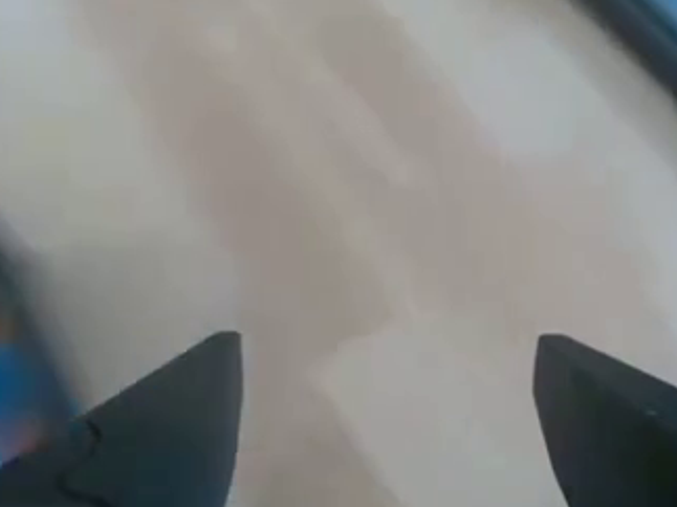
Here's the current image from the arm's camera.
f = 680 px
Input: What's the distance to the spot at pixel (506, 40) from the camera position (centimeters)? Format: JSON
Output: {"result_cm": 36.8}
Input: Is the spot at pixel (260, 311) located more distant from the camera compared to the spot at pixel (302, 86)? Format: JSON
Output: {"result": false}
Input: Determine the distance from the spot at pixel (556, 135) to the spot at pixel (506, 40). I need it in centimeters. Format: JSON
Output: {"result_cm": 6.3}
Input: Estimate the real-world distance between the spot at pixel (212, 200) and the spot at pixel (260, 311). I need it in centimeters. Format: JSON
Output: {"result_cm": 5.8}
